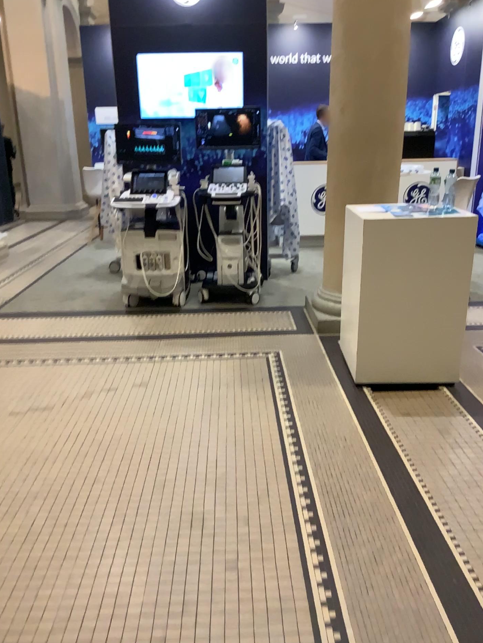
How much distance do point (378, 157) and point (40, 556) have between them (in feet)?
10.5

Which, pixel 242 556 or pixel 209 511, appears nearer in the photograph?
pixel 242 556

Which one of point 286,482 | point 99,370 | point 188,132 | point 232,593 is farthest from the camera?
point 188,132

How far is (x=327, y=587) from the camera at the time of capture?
1.79 m

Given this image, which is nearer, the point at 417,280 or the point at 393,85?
the point at 417,280

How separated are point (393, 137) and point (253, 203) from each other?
1.41m

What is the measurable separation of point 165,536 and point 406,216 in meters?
2.00

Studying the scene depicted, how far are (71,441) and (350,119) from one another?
2774mm

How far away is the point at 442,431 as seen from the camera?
107 inches

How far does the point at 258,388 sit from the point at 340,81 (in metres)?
2.20

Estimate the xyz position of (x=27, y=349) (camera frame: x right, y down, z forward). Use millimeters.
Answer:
(-1553, 205, 3964)

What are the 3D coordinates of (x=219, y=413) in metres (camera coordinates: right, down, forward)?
(-0.12, 0.50, 2.97)

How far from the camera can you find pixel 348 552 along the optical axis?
194cm

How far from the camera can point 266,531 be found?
2.05 metres

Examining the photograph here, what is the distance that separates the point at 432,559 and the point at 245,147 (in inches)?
154

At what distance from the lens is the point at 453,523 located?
6.80ft

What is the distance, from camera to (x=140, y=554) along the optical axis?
76.6 inches

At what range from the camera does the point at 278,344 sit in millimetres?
3937

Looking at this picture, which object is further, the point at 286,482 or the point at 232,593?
the point at 286,482

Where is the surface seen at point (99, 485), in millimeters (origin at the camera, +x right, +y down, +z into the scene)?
(-611, 705, 2350)

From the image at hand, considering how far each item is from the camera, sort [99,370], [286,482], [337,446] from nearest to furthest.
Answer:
1. [286,482]
2. [337,446]
3. [99,370]

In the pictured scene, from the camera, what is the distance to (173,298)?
480 cm

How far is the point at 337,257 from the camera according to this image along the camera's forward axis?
13.5 feet
